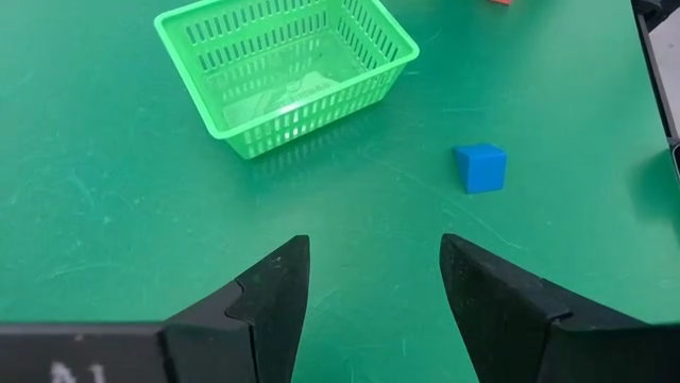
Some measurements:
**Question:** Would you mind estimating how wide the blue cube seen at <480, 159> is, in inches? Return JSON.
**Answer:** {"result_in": 1.3}

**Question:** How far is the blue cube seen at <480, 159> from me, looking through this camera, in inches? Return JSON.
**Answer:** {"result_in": 9.7}

